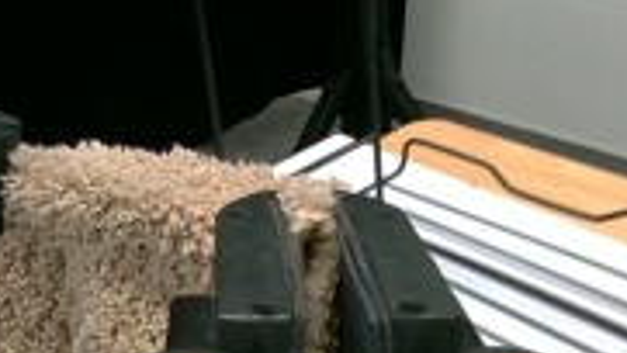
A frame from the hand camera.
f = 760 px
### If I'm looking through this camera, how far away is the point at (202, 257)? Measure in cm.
about 11.0 cm

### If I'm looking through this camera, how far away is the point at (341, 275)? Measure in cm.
about 9.3 cm

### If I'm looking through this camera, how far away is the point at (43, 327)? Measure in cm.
about 15.5 cm

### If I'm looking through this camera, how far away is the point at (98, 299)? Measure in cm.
about 12.8 cm

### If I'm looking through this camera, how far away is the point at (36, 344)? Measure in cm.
about 15.6 cm

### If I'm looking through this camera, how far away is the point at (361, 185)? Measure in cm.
about 50.4 cm

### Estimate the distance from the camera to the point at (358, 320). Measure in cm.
about 8.4 cm

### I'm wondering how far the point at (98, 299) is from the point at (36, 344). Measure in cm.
about 3.9 cm

